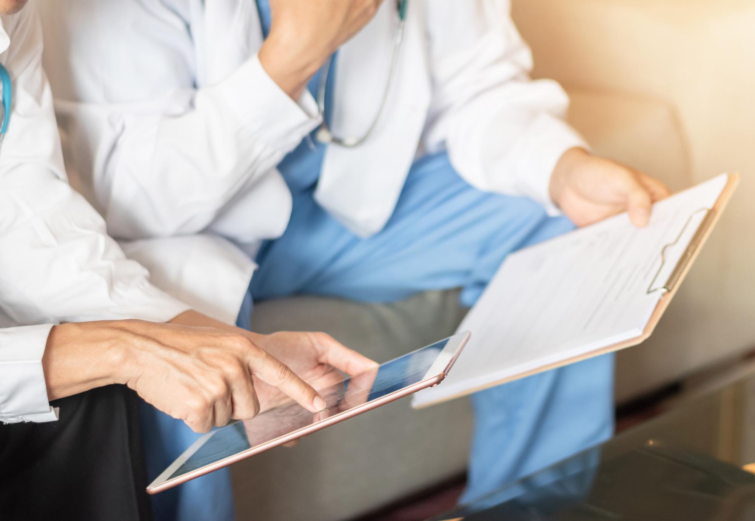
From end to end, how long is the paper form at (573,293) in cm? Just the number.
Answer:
30.9
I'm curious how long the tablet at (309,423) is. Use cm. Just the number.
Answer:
22.0
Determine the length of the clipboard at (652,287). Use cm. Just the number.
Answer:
29.9
